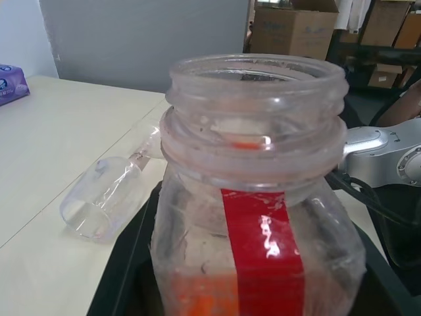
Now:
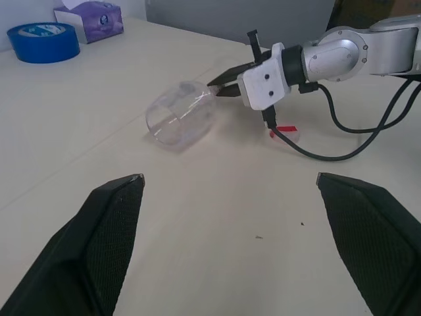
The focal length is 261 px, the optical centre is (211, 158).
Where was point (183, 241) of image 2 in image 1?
out of view
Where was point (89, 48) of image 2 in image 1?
out of view
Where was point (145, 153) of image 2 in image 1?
[64, 252]
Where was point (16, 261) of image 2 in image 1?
out of view
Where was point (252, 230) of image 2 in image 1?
out of view
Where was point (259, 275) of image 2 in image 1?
out of view
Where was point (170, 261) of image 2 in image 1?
out of view
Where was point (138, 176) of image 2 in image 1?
on the gripper
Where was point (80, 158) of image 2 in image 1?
out of view
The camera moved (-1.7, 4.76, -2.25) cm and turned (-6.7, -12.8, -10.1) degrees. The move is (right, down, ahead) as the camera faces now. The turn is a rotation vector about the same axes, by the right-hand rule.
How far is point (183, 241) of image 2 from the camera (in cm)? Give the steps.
Match in image 1: out of view, so can't triangulate
Depth by eye ≈ 22.6 cm
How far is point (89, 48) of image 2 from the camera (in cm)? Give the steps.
Match in image 1: out of view, so can't triangulate
Depth by eye ≈ 59.0 cm
